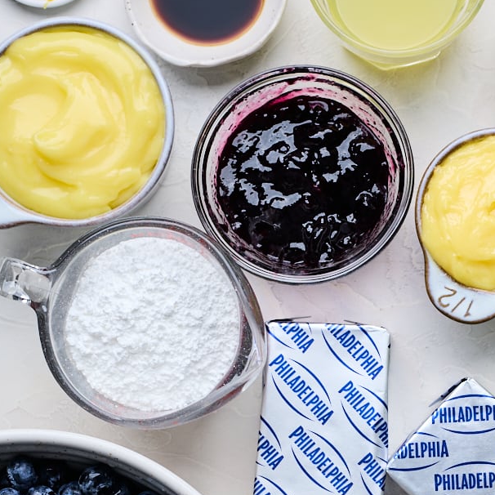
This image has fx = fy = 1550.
From where the picture was taken, the glass bowl of blueberry sauce near (301, 174) is about 62.4 centimeters away.
From the lens, the bowl of lemon curd near (59, 129) is about 61.5 centimeters away.
The spot at (158, 174) is at a depth of 61.9 centimeters.
From the lens, the spot at (486, 469) is about 63.6 centimeters away.
From where the picture was taken, the spot at (89, 44) is about 62.1 centimeters away.
In this image, the depth of the spot at (189, 261) is roughly 60.9 centimeters.
